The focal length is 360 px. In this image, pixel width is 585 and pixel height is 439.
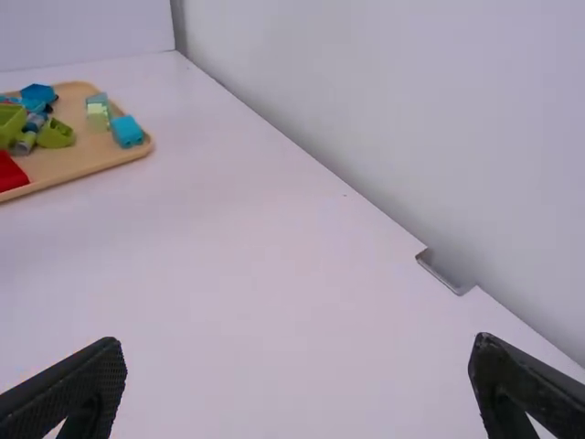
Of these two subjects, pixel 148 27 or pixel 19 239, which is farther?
pixel 148 27

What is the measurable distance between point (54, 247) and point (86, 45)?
20.53 inches

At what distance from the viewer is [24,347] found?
0.289 meters

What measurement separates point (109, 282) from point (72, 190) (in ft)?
0.525

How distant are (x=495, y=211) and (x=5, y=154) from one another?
0.564 meters

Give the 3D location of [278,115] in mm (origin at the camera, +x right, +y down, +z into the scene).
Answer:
(-26, -186, 618)

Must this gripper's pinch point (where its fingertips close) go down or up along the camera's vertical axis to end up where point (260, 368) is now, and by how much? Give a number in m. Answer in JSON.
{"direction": "down", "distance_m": 0.085}

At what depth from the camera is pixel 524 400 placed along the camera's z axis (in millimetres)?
72

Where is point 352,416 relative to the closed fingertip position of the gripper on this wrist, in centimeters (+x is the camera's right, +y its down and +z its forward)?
(4.5, 11.5, 18.2)

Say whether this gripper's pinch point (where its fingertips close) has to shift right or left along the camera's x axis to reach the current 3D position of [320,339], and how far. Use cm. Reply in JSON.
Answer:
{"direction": "right", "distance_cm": 2.3}

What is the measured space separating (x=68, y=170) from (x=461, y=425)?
1.668 ft

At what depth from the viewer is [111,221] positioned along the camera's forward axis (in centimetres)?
40.1

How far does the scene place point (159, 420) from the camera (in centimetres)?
26.1

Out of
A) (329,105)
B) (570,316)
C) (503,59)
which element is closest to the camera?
(503,59)

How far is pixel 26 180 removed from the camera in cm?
41.3

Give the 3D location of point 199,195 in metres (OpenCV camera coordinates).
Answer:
(-0.118, -0.036, 0.450)

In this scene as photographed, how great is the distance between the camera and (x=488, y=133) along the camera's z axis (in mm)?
349

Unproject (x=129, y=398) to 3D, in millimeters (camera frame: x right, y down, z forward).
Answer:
(-125, 133, 270)

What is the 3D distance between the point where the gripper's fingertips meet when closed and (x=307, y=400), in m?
0.215

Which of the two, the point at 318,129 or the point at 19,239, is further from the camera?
the point at 318,129

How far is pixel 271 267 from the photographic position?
37.8 centimetres

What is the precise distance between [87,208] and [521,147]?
18.16 inches

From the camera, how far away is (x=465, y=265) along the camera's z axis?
42.0cm

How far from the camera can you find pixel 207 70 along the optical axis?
770 mm

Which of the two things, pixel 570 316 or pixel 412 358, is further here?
pixel 570 316

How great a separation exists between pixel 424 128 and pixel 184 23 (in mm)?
640

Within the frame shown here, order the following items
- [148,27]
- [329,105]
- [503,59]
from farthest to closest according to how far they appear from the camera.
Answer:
[148,27] > [329,105] > [503,59]
